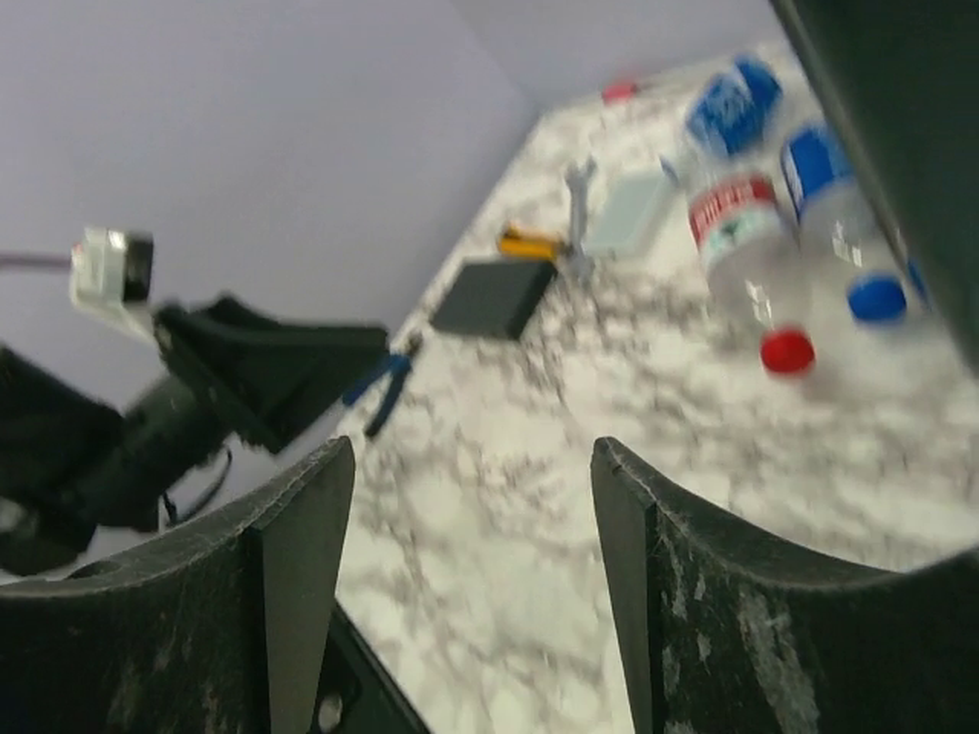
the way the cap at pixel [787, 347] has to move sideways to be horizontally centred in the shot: left.
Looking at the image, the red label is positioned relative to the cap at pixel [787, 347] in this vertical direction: up.
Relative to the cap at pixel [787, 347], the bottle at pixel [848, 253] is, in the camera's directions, 6.9 cm to the right, 7.1 cm up and 4.9 cm forward.
